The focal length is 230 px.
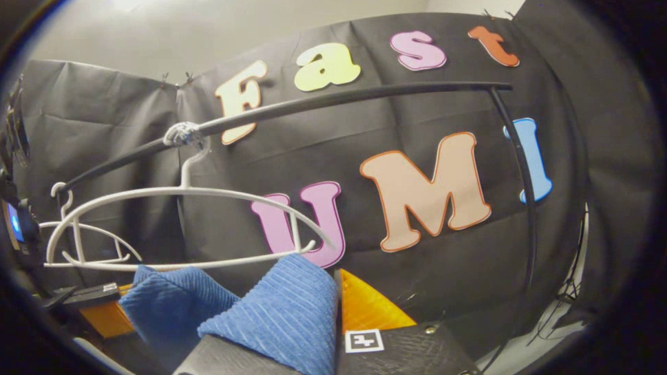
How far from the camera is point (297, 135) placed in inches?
26.18

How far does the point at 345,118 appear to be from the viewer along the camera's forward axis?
24.98 inches

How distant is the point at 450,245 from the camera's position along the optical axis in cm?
55.2

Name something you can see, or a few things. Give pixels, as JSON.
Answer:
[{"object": "bare hanger", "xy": [186, 230]}]

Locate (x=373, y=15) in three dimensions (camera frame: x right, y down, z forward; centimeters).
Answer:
(20.3, -93.1, 73.5)

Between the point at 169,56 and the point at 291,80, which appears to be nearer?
the point at 291,80

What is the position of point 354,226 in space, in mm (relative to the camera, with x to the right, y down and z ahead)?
(58, 122, 606)

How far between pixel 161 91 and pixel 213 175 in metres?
0.579

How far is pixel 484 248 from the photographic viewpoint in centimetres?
52.7

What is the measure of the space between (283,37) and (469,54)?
0.797 meters

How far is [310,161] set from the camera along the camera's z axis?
25.38 inches

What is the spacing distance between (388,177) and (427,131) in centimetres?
19.6

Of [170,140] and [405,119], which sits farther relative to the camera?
[405,119]

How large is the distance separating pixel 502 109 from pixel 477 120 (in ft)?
1.141

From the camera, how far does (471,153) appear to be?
54.1 cm

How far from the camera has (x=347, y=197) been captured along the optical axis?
2.003ft

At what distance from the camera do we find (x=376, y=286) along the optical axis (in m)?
0.587
